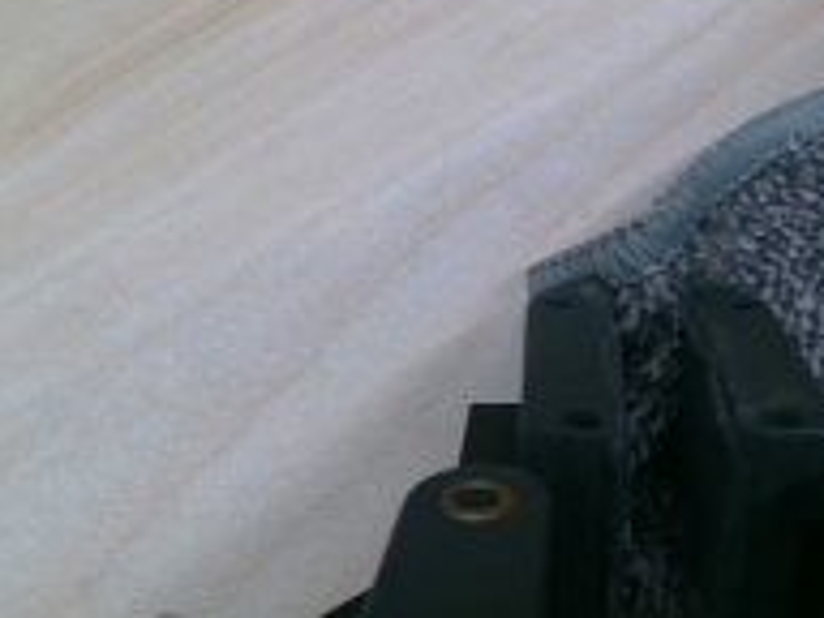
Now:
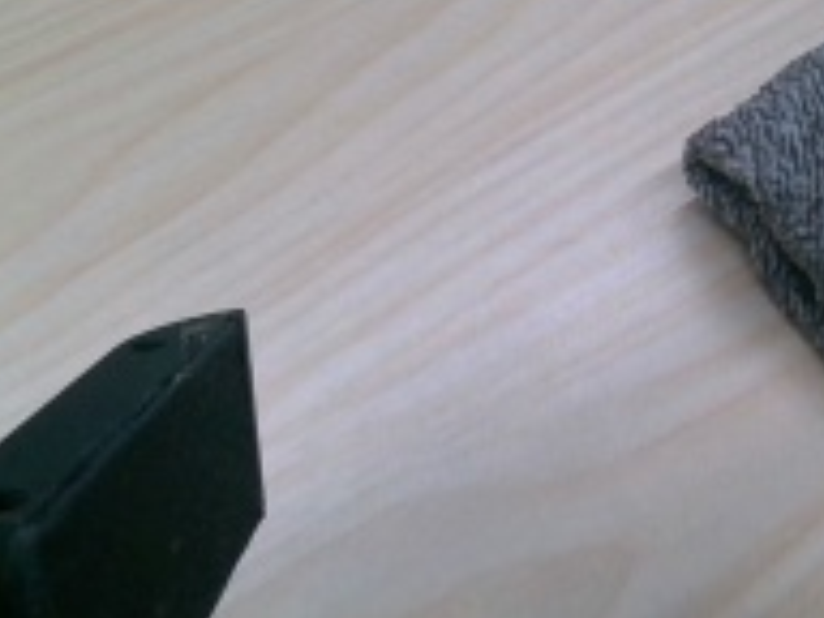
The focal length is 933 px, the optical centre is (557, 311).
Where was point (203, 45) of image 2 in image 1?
out of view
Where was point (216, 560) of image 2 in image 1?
on the gripper
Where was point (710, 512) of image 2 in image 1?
out of view
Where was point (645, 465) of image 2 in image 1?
out of view
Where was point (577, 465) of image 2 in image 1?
out of view
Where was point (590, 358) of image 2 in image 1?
out of view
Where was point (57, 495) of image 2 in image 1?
on the gripper
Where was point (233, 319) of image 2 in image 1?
on the gripper
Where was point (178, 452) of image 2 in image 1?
on the gripper
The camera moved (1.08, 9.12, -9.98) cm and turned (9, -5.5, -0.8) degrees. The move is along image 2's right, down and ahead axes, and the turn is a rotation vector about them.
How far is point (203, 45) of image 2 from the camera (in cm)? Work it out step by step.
Match in image 1: out of view, so can't triangulate
Depth ≈ 21.6 cm
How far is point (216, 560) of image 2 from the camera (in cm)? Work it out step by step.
Match in image 1: it moves with the camera, so can't triangulate
Depth ≈ 8.8 cm
